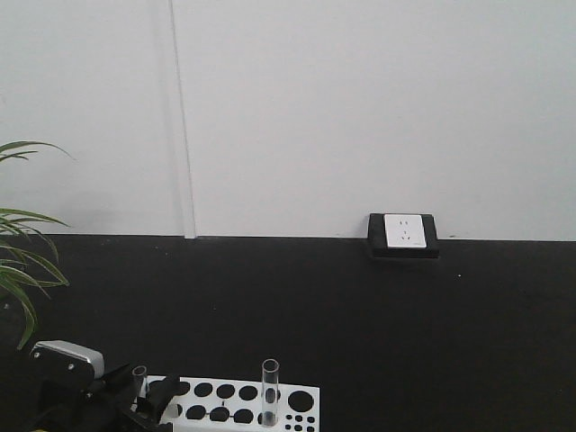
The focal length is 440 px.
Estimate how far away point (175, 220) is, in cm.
107.8
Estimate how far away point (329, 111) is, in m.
0.955
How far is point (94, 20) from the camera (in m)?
0.899
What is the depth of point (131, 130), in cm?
99.6
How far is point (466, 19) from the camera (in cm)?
87.5
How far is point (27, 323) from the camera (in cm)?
80.2
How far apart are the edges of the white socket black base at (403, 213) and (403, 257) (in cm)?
10.4
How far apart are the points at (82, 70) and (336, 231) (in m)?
0.668
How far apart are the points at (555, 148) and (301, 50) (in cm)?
59.7
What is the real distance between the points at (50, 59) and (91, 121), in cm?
14.3
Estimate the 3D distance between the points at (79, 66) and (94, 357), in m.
0.732
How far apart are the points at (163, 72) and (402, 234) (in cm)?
62.9
